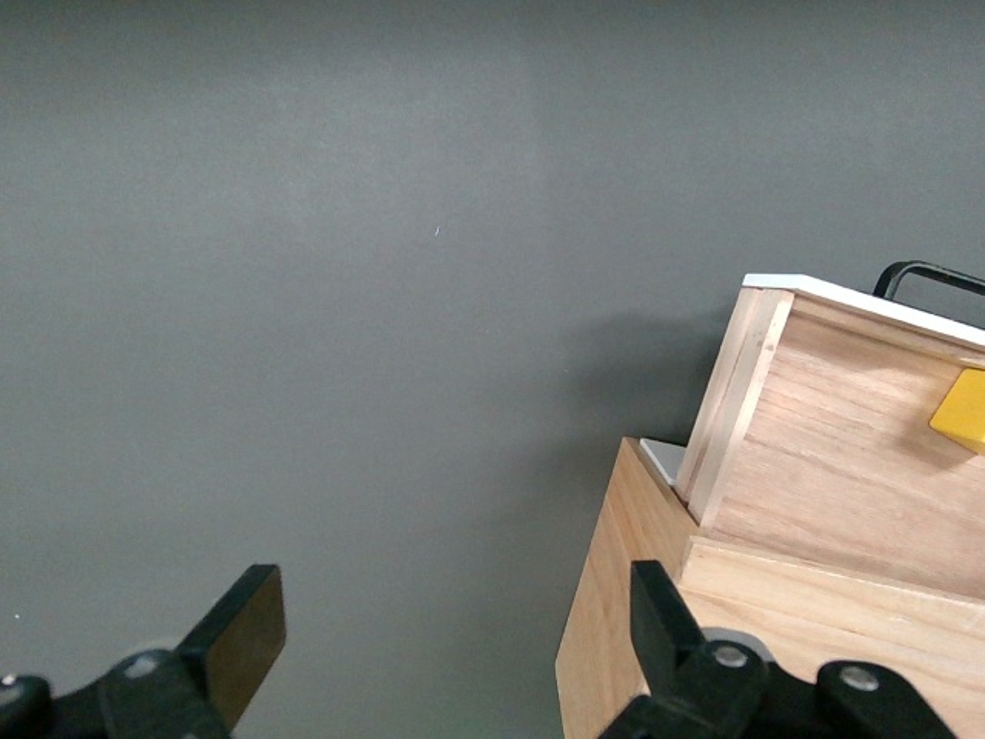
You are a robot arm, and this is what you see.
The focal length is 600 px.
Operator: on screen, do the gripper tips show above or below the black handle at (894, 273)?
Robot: The gripper tips appear below the black handle at (894, 273) in the shot.
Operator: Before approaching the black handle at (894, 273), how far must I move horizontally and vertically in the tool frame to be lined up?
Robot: It's 26.5 centimeters right and 10.9 centimeters up in the gripper's frame.
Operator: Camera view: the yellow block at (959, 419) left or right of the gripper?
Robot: From what I can see, right.
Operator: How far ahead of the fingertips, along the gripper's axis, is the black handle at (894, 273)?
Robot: 22.6 centimeters or so.
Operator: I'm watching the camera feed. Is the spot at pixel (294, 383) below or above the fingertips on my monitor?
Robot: The spot at pixel (294, 383) appears above the fingertips in the picture.
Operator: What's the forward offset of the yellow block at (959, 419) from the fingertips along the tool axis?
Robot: About 24.4 centimeters along the axis.
